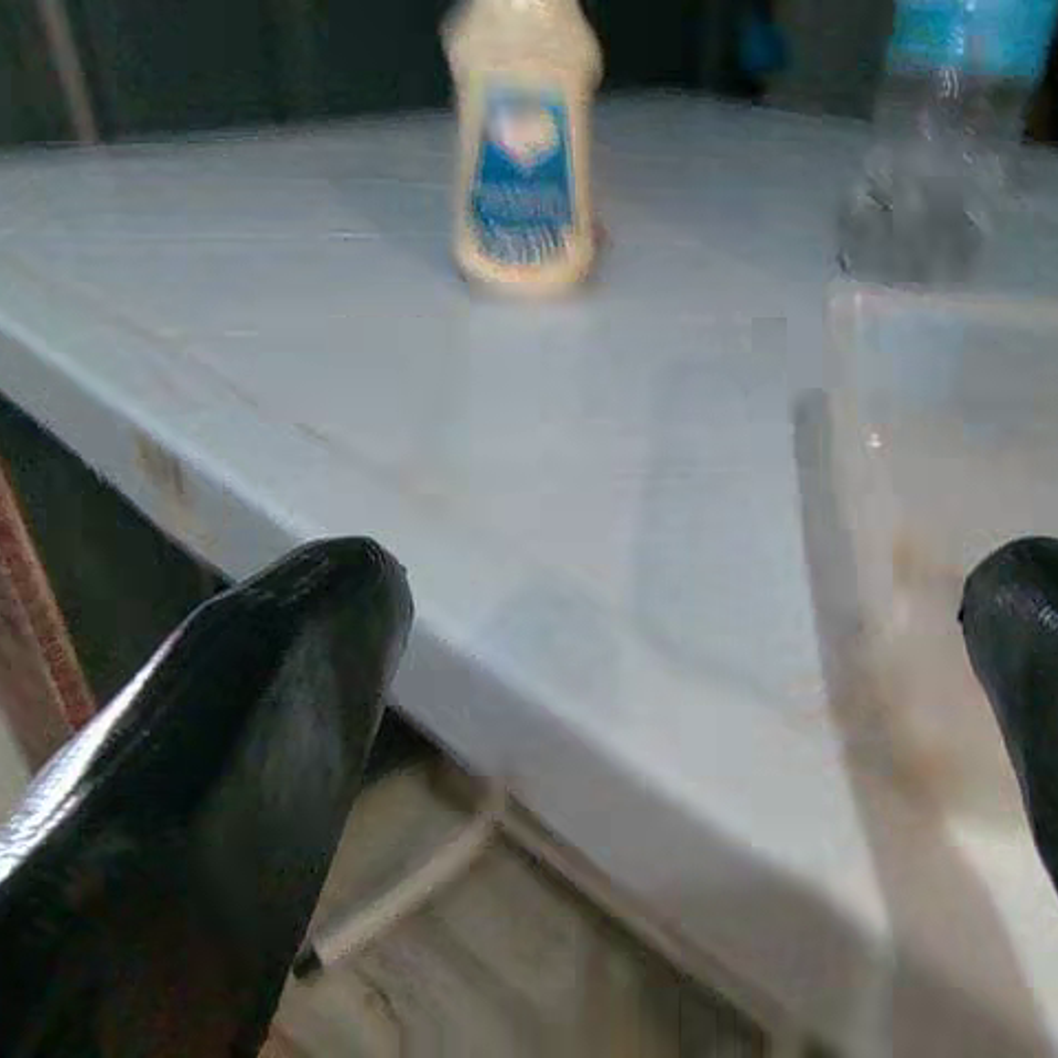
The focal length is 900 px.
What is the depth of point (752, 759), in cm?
17.0
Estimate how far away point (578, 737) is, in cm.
17.9
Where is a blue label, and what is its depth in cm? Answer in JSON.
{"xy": [519, 197], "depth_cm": 34.6}
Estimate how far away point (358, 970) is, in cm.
86.8
